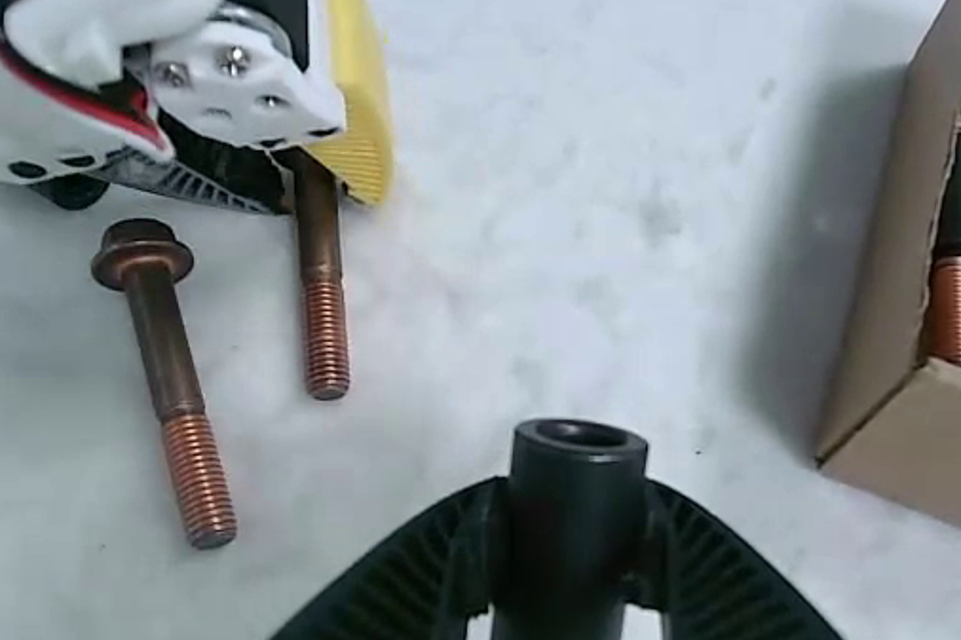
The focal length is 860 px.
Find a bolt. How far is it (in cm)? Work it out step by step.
Location: (143, 259)
Edges: (126, 221), (236, 527)
Size in the image = sqrt((236 - 126)^2 + (527 - 221)^2) = 325 px
Actual size: about 6.9 cm
Distance from the camera = focal length * actual size / size in the image = 860 * 6.9 / 325 = 18.3 cm
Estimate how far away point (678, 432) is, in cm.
20.0
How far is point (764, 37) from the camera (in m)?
0.267
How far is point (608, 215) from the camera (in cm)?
23.0
